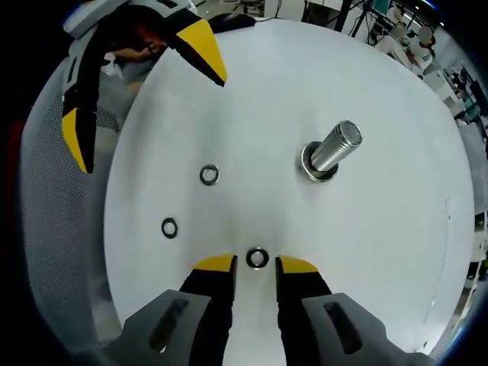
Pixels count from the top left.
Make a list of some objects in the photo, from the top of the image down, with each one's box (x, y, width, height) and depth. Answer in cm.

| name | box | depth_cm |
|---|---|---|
| silver metal bolt | [301, 120, 62, 62] | 11.3 |
| small metal ring | [300, 141, 39, 41] | 12.5 |
| small metal ring | [246, 247, 24, 23] | 12.6 |

